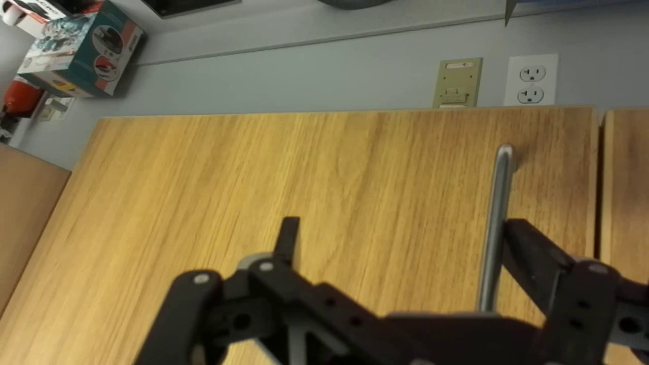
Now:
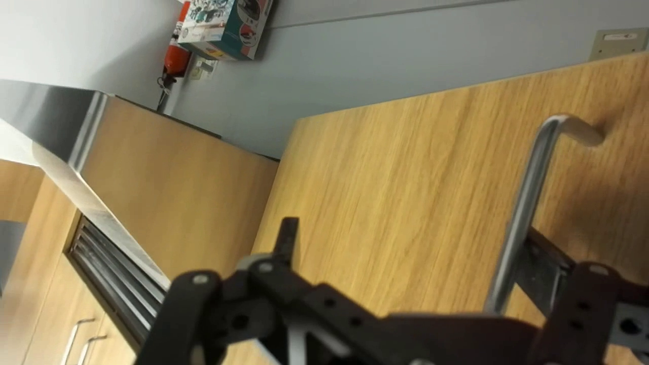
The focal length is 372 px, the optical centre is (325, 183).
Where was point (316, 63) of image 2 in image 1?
[182, 97]
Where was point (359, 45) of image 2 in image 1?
[227, 79]
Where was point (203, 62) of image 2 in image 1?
[53, 99]
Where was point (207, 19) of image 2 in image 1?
[55, 48]
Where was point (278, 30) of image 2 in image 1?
[144, 67]
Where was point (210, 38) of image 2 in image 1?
[56, 67]
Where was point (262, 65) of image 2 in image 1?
[124, 102]
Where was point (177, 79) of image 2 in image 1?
[21, 119]
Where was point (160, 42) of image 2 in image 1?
[3, 79]
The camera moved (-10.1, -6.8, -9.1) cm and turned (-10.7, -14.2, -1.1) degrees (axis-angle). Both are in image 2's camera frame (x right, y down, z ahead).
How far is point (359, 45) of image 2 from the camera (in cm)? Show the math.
Same point in image 1: (227, 79)
Lens distortion: small
Without the rotation = (227, 79) rotated by (10.7, 14.2, 1.1) degrees = (321, 3)
Shift in y = 3 - 45 = -42 px
Pixels from centre = 3 - 183 = -180 px
Depth = (focal length · move down - pixels from centre · move ahead) / shift = (372 · (-6.8) - (-180) · (-9.1)) / (-42) = (-2529.6 - 1638) / (-42) = -4167.6 / (-42) = 99.2 cm
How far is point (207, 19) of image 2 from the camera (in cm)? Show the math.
Same point in image 1: (55, 48)
Lens distortion: small
Without the rotation = (55, 48) rotated by (10.7, 14.2, 1.1) degrees = (164, -16)
Shift in x = 164 - 207 = -43 px
Pixels from centre = 164 - 325 = -161 px
Depth = (focal length · move right - pixels from centre · move ahead) / shift = (372 · (-10.1) - (-161) · (-9.1)) / (-43) = (-3757.2 - 1465.1) / (-43) = -5222.3 / (-43) = 121.4 cm
